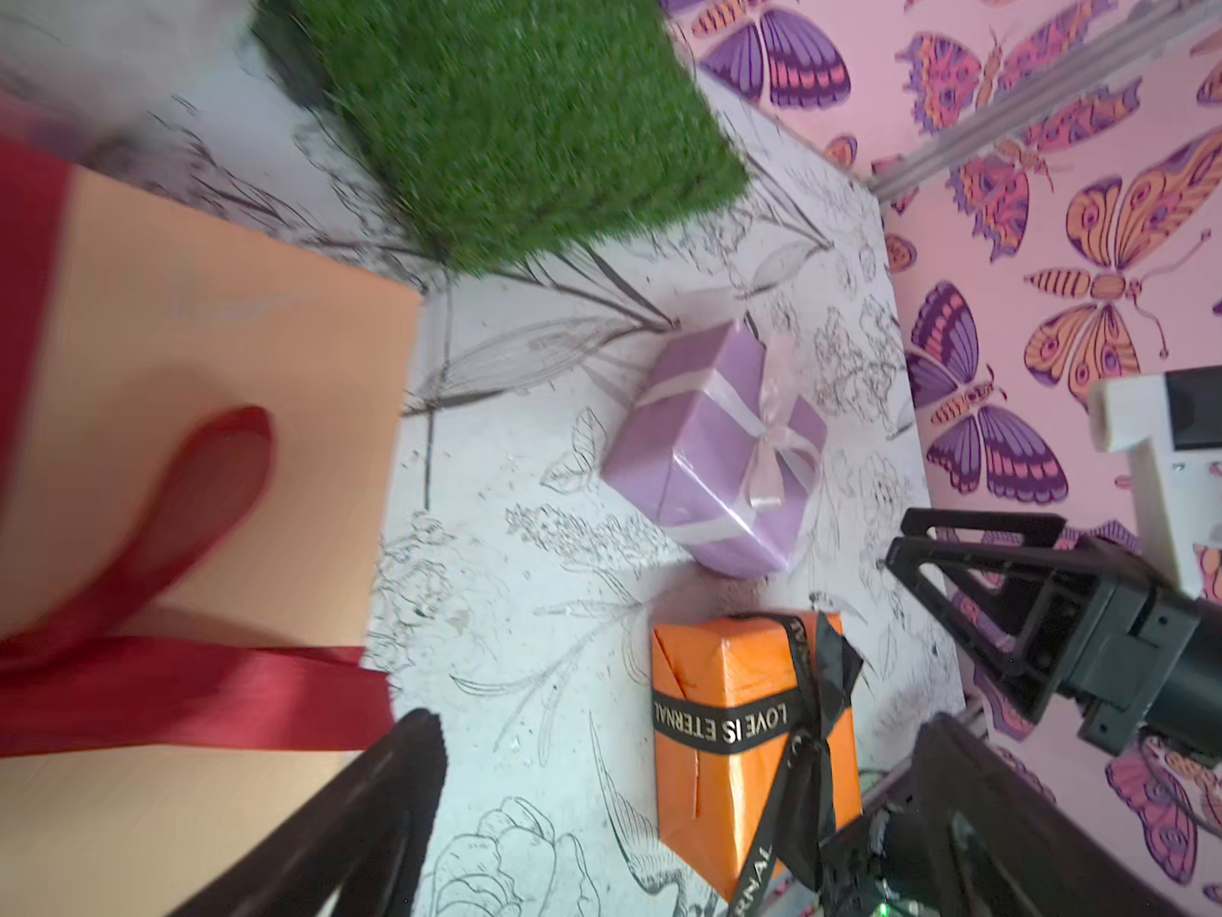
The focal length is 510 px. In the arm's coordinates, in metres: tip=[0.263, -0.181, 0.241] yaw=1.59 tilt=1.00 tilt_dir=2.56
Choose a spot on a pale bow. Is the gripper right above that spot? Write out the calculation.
Pale bow: at (769, 444)
Going straight down, the gripper lands at: (379, 663)
Gap right in the image ≈ 0.211 m
Gap up in the image ≈ 0.133 m
Image right, in the arm's axes = (cos(yaw), sin(yaw)) = (cos(1.59), sin(1.59)) = (-0.019, 1.000)
Image up, in the arm's axes = (-sin(yaw), cos(yaw)) = (-1.000, -0.019)
Move = gap right * image right + gap up * image up = 0.211 * (-0.019, 1.000) + 0.133 * (-1.000, -0.019) = (-0.137, 0.208) m
New position = tip + move = (0.263, -0.181) + (-0.137, 0.208) = (0.126, 0.027) m
Distance to move = sqrt((-0.137)^2 + 0.208^2) = 0.249 m
Lined up (within 0.02 m)? 0.249 >= 0.02, so no
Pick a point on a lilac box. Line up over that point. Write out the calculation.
Lilac box: at (706, 444)
Going straight down, the gripper lands at: (379, 663)
Gap right in the image ≈ 0.150 m
Gap up in the image ≈ 0.121 m
Image right, in the arm's axes = (cos(yaw), sin(yaw)) = (cos(1.59), sin(1.59)) = (-0.019, 1.000)
Image up, in the arm's axes = (-sin(yaw), cos(yaw)) = (-1.000, -0.019)
Move = gap right * image right + gap up * image up = 0.150 * (-0.019, 1.000) + 0.121 * (-1.000, -0.019) = (-0.124, 0.148) m
New position = tip + move = (0.263, -0.181) + (-0.124, 0.148) = (0.139, -0.033) m
Distance to move = sqrt((-0.124)^2 + 0.148^2) = 0.193 m
Lined up already (within 0.02 m)? 0.193 >= 0.02, so no
